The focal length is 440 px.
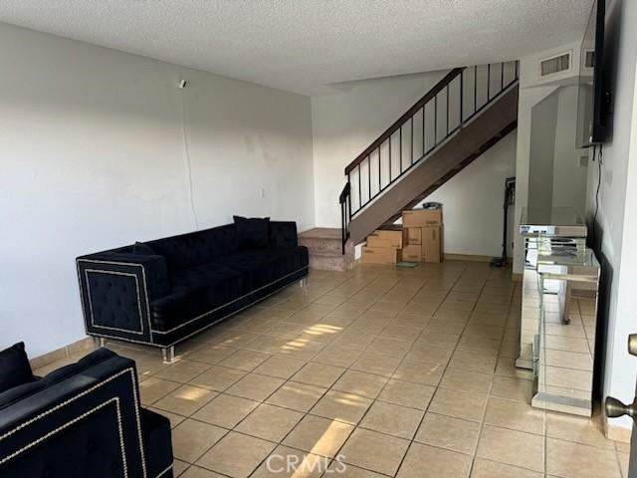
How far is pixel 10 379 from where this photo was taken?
177 centimetres

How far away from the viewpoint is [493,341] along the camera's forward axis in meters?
3.61

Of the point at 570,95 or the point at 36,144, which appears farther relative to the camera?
the point at 570,95

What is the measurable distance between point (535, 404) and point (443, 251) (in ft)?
13.4

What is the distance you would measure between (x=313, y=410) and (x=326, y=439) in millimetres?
296

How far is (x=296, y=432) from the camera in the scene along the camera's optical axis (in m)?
2.49

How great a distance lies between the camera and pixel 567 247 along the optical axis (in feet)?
9.14

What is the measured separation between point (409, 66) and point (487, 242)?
9.25 ft

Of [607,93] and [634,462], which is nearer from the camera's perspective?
[634,462]

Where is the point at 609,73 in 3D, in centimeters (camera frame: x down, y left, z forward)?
(-104, -182, 277)

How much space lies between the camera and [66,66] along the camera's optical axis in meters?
3.52

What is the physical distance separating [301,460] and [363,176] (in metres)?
5.32

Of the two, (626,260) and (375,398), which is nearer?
(626,260)

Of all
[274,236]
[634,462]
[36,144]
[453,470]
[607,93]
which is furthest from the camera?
[274,236]

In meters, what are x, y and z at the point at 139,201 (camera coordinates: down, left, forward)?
(-0.35, 1.68, 4.17)

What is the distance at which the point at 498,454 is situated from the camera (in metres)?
2.24

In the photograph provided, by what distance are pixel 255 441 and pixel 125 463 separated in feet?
2.91

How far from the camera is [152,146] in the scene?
14.1 ft

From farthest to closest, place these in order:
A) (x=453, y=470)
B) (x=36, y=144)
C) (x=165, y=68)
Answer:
(x=165, y=68) > (x=36, y=144) > (x=453, y=470)

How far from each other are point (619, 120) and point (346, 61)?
2807 millimetres

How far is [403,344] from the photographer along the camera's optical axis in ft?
11.9

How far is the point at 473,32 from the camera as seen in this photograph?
3.70m

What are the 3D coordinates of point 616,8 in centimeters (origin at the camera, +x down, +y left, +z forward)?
(-141, -183, 271)
